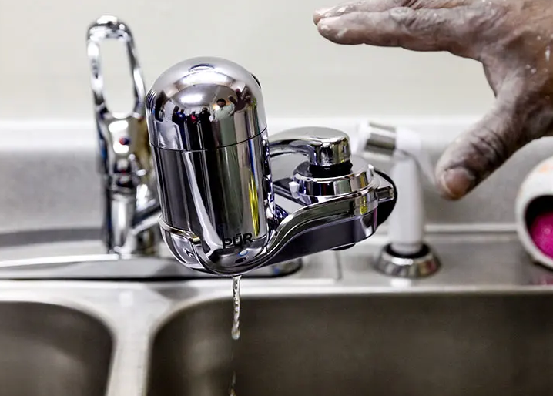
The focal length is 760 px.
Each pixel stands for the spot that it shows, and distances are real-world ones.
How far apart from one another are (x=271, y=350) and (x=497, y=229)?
0.93ft

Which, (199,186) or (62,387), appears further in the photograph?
(62,387)

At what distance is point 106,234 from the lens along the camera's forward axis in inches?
29.1

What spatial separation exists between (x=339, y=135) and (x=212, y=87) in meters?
0.10

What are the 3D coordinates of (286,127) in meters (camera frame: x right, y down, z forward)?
(0.01, -0.08, 0.81)

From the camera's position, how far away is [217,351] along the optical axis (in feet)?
2.35

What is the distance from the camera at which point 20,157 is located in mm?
793

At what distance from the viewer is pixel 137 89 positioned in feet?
2.25

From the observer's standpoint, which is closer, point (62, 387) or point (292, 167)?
point (292, 167)

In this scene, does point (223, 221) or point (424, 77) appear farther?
point (424, 77)

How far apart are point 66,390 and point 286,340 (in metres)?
0.21

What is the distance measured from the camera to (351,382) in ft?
2.42

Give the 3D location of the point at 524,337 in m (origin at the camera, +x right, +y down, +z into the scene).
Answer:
(0.24, 0.13, 0.72)

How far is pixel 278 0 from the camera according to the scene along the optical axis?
0.78 m

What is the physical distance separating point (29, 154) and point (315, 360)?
14.1 inches

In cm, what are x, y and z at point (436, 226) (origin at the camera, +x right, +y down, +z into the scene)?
(17, 3, 82)

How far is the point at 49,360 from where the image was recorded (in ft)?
2.40

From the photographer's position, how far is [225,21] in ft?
2.57

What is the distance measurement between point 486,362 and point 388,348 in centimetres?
10

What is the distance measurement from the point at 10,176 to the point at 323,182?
1.41ft

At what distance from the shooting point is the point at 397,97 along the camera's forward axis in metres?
0.82
